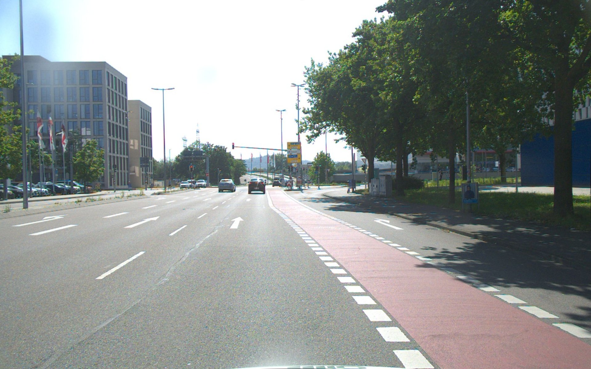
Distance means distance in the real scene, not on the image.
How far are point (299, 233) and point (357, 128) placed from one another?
26.6 m

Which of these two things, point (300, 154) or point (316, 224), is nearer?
point (316, 224)

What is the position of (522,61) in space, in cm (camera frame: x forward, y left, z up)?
(1675, -749, 387)

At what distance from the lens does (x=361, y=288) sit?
706cm

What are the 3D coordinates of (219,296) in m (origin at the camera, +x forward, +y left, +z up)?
(6.59, 1.08, -1.46)

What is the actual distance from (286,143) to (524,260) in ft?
198

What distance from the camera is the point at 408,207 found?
84.4 ft

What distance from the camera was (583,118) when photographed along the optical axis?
3699cm

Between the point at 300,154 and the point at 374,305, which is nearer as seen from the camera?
the point at 374,305

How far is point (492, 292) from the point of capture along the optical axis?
697 cm

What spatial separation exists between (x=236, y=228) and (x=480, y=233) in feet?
24.1

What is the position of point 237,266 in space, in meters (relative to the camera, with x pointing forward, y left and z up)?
(8.98, 1.14, -1.46)

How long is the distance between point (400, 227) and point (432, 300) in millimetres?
10546

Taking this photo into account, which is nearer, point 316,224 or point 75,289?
point 75,289

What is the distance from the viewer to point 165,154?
50.6 metres

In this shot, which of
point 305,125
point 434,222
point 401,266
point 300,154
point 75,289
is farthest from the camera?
point 300,154

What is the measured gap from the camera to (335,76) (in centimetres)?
3504

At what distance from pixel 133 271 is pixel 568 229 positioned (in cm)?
1215

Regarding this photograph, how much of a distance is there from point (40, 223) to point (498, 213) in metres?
16.8

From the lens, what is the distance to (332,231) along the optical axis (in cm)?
1513

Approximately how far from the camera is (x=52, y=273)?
7.98 meters

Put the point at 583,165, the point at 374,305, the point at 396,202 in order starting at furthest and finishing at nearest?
the point at 583,165, the point at 396,202, the point at 374,305

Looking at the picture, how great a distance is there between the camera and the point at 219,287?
280 inches
